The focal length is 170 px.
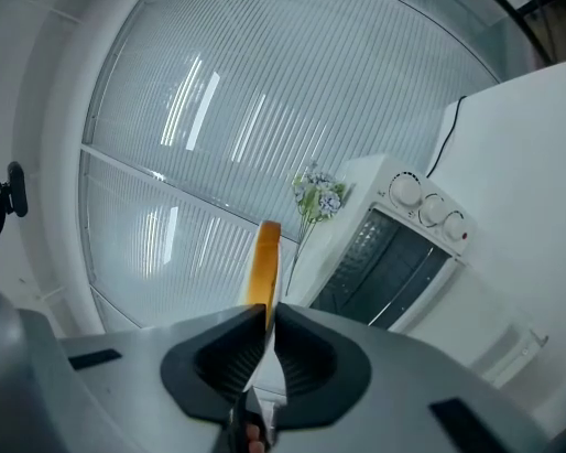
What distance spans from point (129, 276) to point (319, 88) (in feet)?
4.255

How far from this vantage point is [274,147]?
0.491 m

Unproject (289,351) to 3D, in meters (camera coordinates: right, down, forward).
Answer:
(0.005, 0.073, 0.086)

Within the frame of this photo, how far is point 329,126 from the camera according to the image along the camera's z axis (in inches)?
18.11

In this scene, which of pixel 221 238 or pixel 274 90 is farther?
pixel 221 238

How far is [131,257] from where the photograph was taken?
27.09 inches

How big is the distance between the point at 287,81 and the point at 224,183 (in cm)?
39.9

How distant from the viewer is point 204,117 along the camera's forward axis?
1.554 ft

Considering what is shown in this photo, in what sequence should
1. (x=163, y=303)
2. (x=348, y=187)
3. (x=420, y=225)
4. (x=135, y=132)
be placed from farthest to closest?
1. (x=163, y=303)
2. (x=135, y=132)
3. (x=348, y=187)
4. (x=420, y=225)

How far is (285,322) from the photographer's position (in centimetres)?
8.7

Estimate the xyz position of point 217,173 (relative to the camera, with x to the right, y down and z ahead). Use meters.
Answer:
(-0.224, -0.182, 0.528)

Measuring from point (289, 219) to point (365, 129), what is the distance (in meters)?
0.380

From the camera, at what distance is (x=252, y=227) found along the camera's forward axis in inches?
22.09

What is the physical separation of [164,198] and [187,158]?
0.643 ft

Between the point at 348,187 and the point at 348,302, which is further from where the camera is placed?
the point at 348,302

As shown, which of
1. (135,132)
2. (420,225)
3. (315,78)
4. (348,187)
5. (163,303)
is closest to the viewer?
(420,225)

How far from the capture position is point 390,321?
0.321 metres

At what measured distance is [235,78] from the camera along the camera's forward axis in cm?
42.9

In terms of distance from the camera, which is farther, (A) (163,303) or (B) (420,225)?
(A) (163,303)

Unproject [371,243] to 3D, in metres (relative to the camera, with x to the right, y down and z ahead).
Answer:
(0.283, 0.053, 0.504)

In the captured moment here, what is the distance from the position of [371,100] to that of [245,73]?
0.420 meters

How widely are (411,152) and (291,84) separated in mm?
445

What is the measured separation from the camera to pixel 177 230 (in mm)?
601
